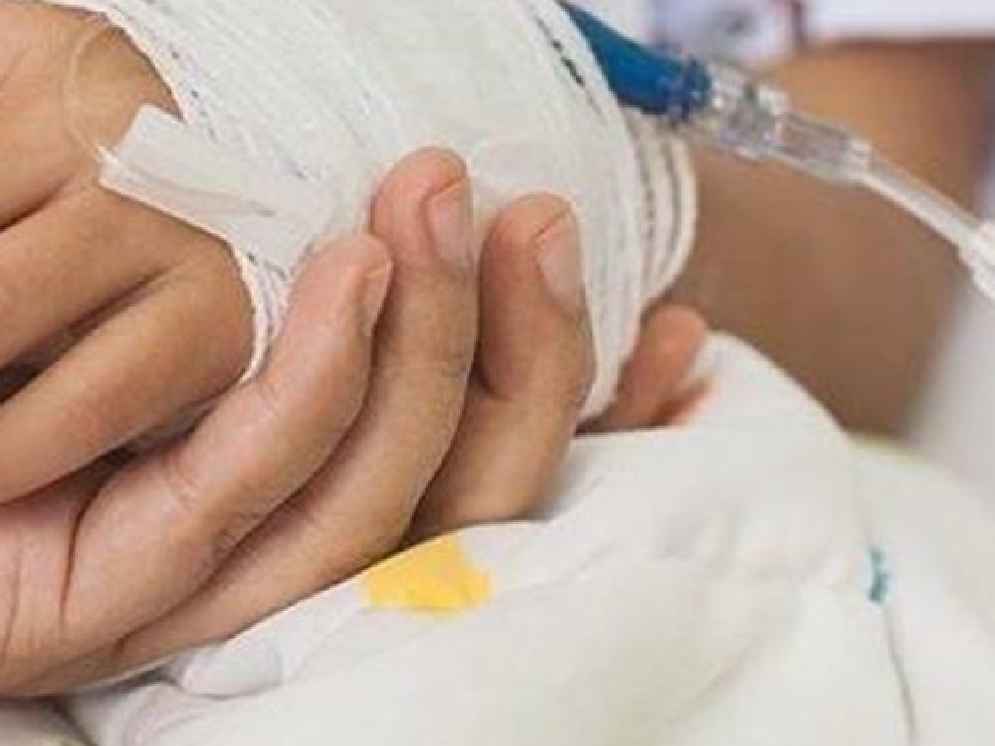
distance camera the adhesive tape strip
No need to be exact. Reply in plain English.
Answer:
Measured from the camera, the adhesive tape strip is 50 centimetres away.
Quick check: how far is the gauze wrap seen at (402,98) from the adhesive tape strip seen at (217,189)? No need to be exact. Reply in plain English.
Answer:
The distance separating the gauze wrap seen at (402,98) and the adhesive tape strip seen at (217,189) is roughly 4 centimetres.
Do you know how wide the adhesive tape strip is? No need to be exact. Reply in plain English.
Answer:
Measured across, the adhesive tape strip comes to 1 centimetre.
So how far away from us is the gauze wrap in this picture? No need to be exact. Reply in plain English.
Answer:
From the lens, the gauze wrap is about 53 centimetres away.
